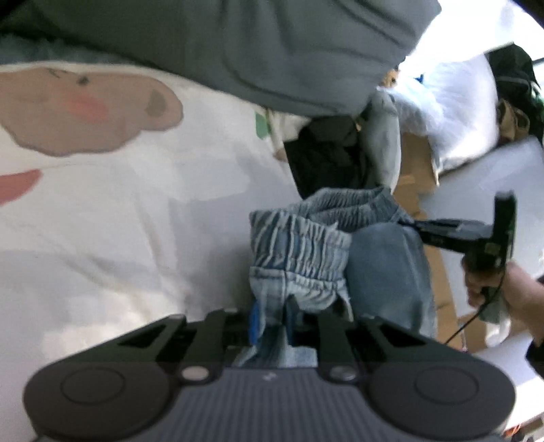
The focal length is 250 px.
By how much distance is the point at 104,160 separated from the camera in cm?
13.8

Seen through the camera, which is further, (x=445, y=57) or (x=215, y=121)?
(x=445, y=57)

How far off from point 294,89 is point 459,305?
0.730 metres

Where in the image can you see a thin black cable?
(466, 323)

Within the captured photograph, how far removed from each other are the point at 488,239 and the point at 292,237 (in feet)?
0.740

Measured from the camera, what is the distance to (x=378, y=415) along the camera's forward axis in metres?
0.039

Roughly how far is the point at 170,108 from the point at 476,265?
36.7 cm

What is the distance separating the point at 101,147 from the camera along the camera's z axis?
13.8 centimetres

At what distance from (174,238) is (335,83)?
0.351m

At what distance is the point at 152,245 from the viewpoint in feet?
0.494

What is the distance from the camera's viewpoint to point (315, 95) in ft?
1.182

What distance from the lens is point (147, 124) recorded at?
17.9 centimetres

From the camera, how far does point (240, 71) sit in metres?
0.271

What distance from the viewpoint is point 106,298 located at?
11.4 cm

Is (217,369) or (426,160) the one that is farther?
(426,160)

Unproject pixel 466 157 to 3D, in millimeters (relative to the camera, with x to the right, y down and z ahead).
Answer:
(537, -215, 517)

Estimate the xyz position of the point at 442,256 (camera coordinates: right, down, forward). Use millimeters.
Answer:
(511, 63, 626)

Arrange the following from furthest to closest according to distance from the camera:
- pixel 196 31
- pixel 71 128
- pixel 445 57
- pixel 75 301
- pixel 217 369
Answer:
pixel 445 57 > pixel 196 31 > pixel 71 128 > pixel 75 301 > pixel 217 369
